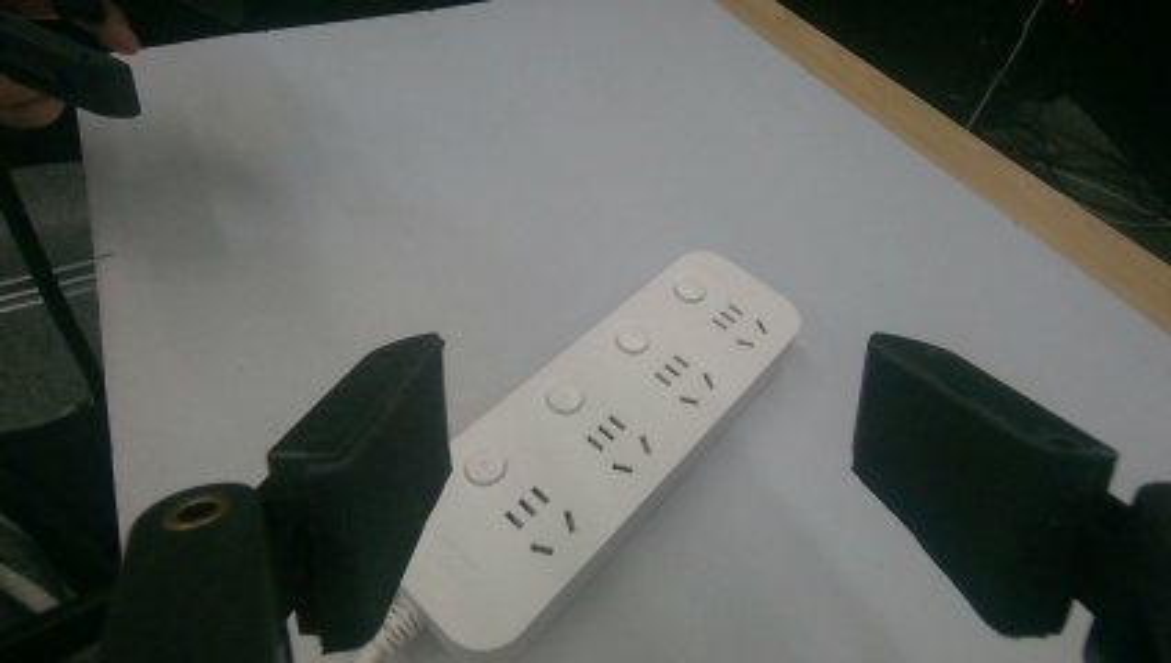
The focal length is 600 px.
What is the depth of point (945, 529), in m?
0.079
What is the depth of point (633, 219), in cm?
36.0
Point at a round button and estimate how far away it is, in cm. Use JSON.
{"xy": [484, 465], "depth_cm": 21.9}
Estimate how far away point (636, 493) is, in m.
0.219
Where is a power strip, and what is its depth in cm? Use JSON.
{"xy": [570, 459], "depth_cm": 22.5}
